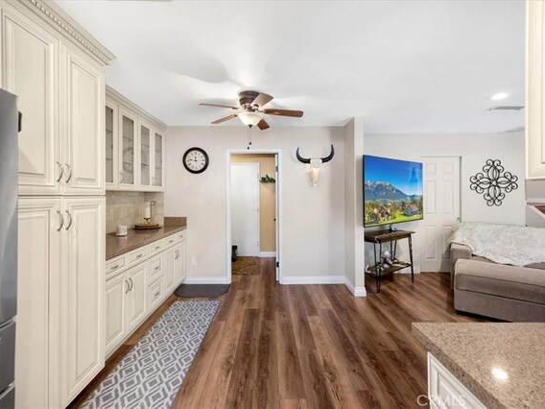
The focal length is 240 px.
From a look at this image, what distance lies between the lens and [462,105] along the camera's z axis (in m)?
3.00

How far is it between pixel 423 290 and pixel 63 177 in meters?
4.34

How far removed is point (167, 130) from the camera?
372 cm

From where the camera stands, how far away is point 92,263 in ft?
5.36

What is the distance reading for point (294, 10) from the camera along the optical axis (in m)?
1.43

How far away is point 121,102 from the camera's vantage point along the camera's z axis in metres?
2.66

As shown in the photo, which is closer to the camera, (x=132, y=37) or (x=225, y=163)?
(x=132, y=37)

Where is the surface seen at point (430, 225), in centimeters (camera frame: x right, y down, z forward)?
(282, 37, 434)

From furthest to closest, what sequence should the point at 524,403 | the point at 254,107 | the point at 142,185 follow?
the point at 142,185 > the point at 254,107 > the point at 524,403

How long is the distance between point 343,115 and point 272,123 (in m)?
1.02

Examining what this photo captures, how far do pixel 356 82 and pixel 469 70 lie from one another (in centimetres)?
96

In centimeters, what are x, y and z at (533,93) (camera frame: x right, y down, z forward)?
(78, -33, 73)

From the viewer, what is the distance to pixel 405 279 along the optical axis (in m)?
4.00

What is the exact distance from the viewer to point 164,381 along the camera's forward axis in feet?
5.89

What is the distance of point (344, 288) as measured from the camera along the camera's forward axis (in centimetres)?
362

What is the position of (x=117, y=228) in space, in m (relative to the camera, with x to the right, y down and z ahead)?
(-1.96, 0.31, 2.96)

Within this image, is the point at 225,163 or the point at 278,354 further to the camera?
the point at 225,163

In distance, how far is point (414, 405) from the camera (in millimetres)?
1628

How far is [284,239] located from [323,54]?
8.58ft

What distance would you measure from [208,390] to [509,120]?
5.13m

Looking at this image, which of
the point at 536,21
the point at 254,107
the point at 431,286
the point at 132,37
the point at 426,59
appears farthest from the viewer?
the point at 431,286

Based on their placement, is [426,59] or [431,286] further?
[431,286]

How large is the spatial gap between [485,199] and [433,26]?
4008 mm
